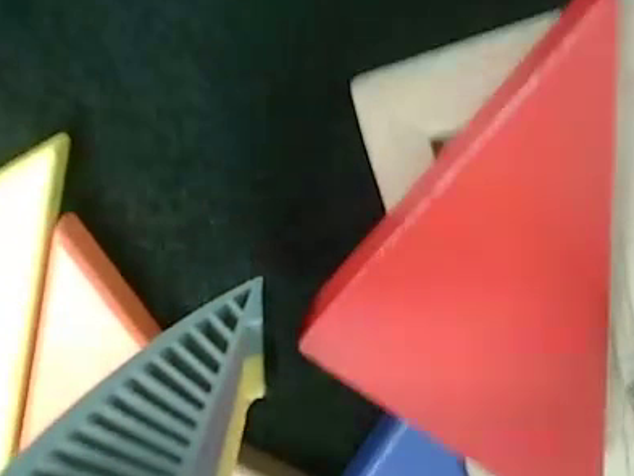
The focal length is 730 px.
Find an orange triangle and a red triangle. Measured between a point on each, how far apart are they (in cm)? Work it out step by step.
Orange triangle: at (95, 323), depth: about 12.3 cm
Red triangle: at (462, 318), depth: about 11.2 cm
Offset across the image: about 5.9 cm
Depth offset = 12.3 - 11.2 = 1.1 cm
Straight-line distance = sqrt(offset across the image^2 + depth offset^2) = sqrt(5.9^2 + 1.1^2) = 6.0 cm
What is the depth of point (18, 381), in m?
0.127
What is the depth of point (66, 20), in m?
0.108
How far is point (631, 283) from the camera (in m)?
0.119
